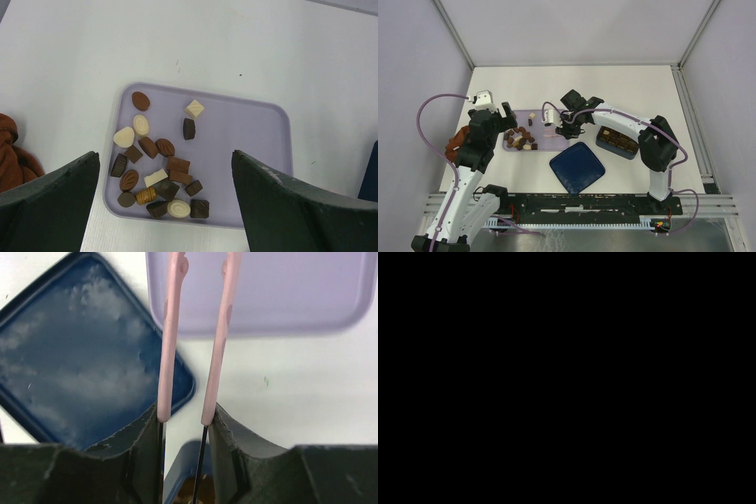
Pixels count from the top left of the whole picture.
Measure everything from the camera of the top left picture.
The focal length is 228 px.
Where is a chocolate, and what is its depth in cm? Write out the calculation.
Pixel: (148, 145)
Edge pixels: (142, 138), (155, 156)
Span in pixels = √((155 − 142)² + (156 − 138)²) = 22 px
True span ≈ 3.4 cm
Distance from the camera = focal length × true span ÷ span in pixels = 228 × 3.4 ÷ 22 = 35.2 cm
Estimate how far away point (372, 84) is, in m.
0.48
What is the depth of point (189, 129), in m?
0.37
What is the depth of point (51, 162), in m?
0.34
